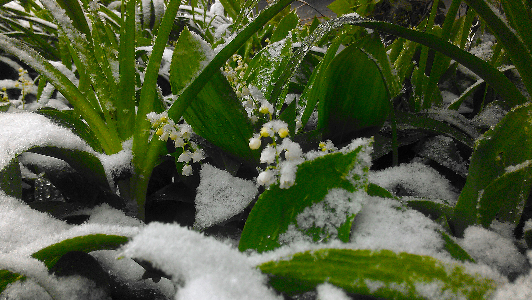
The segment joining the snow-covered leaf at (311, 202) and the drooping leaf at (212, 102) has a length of 0.118 m.
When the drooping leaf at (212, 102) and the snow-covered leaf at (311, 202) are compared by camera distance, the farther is the drooping leaf.
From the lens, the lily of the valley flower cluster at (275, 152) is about 0.201 m away.
